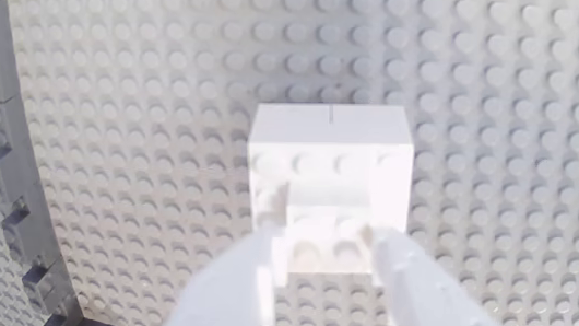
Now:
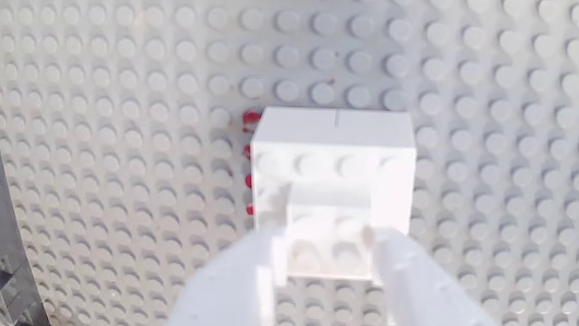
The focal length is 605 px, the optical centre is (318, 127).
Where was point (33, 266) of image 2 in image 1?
[67, 261]
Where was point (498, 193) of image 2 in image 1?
[496, 181]
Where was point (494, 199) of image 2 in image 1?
[492, 187]
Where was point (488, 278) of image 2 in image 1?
[492, 260]
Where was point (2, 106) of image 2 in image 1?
[36, 114]
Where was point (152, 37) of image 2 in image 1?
[174, 48]
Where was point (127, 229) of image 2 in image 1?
[157, 223]
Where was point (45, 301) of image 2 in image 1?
[79, 294]
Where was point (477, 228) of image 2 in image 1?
[478, 214]
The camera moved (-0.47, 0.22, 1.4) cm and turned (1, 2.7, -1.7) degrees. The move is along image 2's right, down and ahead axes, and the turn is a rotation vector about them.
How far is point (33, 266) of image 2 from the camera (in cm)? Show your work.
Match in image 1: (67, 261)
Lens distortion: too large to triangulate
Depth ~ 18.2 cm
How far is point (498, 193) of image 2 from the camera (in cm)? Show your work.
Match in image 1: (496, 181)
Lens distortion: too large to triangulate
Depth ~ 14.0 cm
